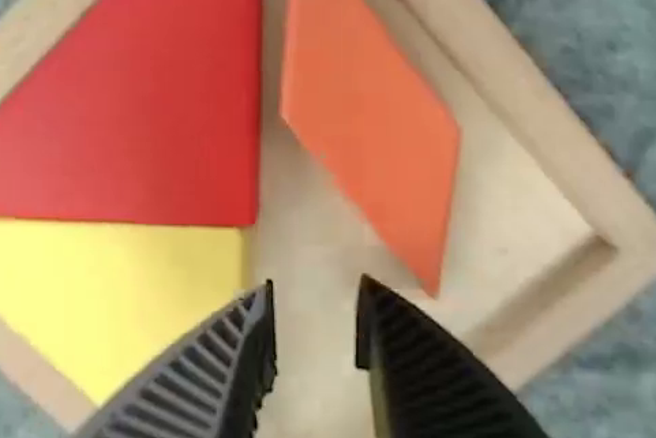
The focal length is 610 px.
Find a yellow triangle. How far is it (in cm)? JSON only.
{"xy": [85, 294], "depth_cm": 12.9}
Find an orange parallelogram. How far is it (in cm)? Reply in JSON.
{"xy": [370, 122], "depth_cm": 12.2}
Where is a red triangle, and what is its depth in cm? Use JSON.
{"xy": [139, 100], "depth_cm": 12.2}
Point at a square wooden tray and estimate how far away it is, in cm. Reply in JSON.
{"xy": [595, 255], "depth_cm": 13.3}
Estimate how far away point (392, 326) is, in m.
0.112
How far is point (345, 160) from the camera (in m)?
0.121
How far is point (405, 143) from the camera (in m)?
0.124
